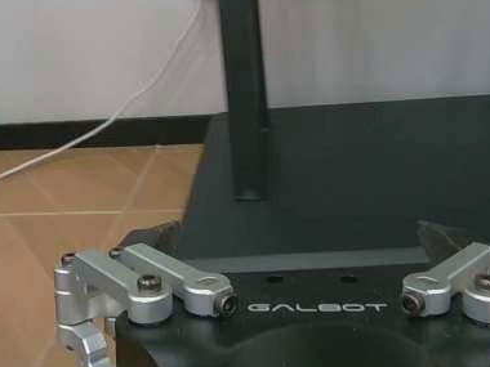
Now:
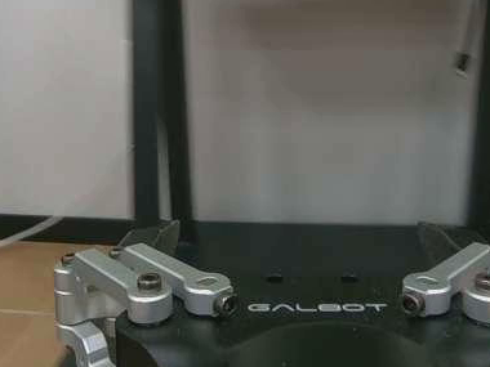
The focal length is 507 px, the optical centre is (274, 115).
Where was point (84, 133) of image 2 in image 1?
[133, 25]
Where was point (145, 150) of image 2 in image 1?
[236, 16]
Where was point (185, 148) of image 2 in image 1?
[258, 25]
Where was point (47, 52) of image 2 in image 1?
out of view
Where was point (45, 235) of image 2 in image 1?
[101, 139]
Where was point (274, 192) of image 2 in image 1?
[344, 72]
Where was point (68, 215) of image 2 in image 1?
[124, 116]
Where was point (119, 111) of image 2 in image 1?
out of view
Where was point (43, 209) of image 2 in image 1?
[95, 112]
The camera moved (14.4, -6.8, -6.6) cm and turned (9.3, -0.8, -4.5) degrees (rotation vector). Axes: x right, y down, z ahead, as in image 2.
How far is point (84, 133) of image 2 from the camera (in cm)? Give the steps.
Match in image 1: (133, 25)
Lens distortion: small
With the camera's turn undone = (133, 25) rotated by (-9.3, 0.8, 4.5) degrees = (147, 98)
Parallax in x = 147 - 84 = 63 px
Pixels from centre = 147 - 274 = -127 px
Depth = (focal length * move right - pixels from centre * move ahead) / parallax = (507 * 14.4 - (-127) * (-6.6)) / 63 = (7300.8 - 838.2) / 63 = 6462.6 / 63 = 102.6 cm
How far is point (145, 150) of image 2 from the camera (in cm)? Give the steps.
Match in image 1: (236, 16)
Lens distortion: small
With the camera's turn undone = (236, 16) rotated by (-9.3, 0.8, 4.5) degrees = (248, 97)
Parallax in x = 248 - 145 = 103 px
Pixels from centre = 248 - 274 = -26 px
Depth = (focal length * move right - pixels from centre * move ahead) / parallax = (507 * 14.4 - (-26) * (-6.6)) / 103 = (7300.8 - 171.6) / 103 = 7129.2 / 103 = 69.2 cm
